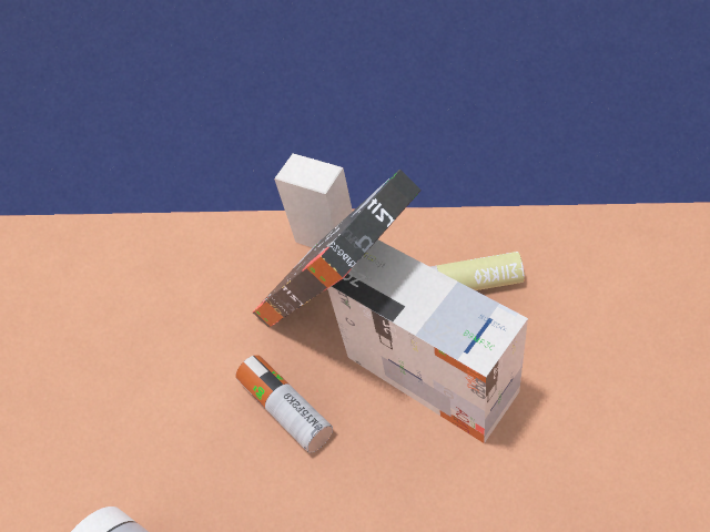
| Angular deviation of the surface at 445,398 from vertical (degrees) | 0° |
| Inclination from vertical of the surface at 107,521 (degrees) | 49° |
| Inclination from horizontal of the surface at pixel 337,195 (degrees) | 90° |
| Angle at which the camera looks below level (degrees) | 53° |
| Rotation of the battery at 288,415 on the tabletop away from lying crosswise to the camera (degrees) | 47° |
